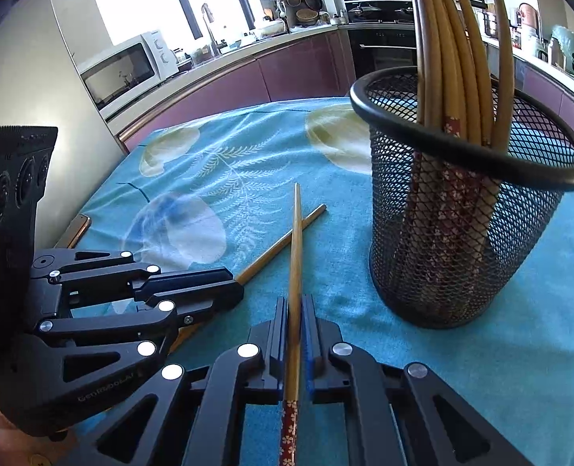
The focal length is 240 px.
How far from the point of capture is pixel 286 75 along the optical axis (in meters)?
1.12

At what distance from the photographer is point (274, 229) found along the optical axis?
16.9 cm

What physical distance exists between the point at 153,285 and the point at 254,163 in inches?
6.04

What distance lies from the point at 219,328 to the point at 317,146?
0.18 metres

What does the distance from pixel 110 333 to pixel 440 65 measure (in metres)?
0.17

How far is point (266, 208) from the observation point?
18.5 centimetres

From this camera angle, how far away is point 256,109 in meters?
0.30

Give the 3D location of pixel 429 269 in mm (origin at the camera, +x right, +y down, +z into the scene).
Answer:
(59, 15, 87)

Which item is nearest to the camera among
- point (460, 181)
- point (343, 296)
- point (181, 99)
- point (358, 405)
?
point (358, 405)

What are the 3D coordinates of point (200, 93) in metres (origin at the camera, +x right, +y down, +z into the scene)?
(-0.295, -0.476, 0.691)

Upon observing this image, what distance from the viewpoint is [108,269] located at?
110mm

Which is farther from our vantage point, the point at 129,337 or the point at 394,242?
the point at 394,242

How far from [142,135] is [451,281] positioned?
2.390ft

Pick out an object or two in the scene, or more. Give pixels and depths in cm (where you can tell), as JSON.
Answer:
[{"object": "white microwave", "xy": [125, 70], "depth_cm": 57.6}, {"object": "tap", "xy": [207, 21]}, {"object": "bright window", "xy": [139, 0]}, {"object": "pale countertop", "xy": [250, 49], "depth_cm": 83.1}]

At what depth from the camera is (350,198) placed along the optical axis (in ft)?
0.55

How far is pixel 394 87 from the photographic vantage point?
0.08m

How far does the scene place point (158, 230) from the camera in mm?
207

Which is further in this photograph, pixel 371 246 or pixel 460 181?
pixel 371 246
